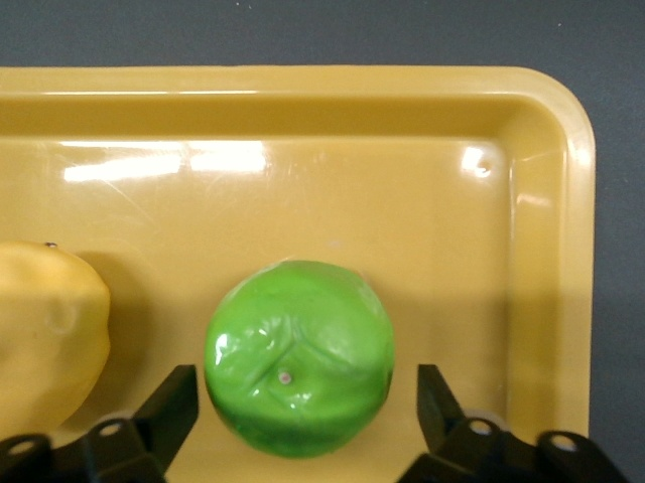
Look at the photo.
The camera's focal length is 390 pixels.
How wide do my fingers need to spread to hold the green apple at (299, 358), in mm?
About 66mm, judging by the image.
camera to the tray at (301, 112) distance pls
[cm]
The camera is 18.1cm from the tray at (301, 112).
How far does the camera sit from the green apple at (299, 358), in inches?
4.9in.
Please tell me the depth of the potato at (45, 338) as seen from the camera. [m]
That's 0.149m.
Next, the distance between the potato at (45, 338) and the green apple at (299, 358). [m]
0.103m
